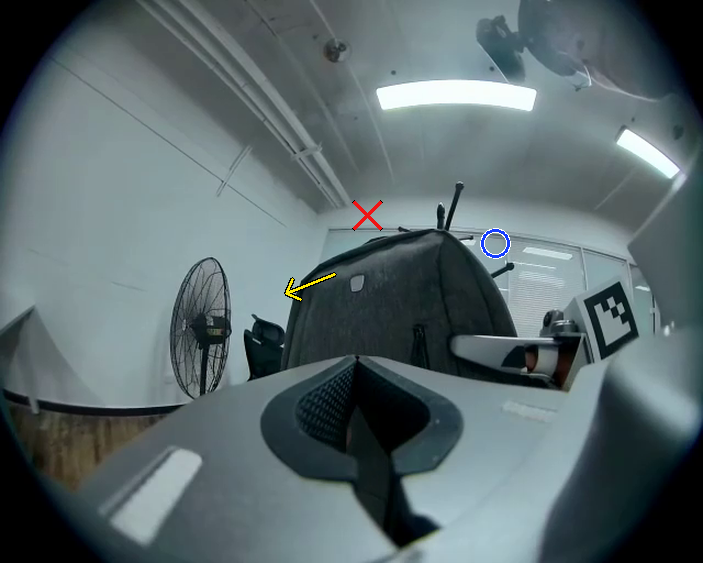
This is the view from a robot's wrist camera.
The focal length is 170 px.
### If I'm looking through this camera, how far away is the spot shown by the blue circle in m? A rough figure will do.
Around 1.4 meters.

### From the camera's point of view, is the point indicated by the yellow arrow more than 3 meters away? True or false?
false

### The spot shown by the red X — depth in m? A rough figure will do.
Roughly 2.1 meters from the viewpoint.

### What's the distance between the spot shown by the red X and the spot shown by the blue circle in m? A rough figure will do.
The distance is about 1.5 meters.

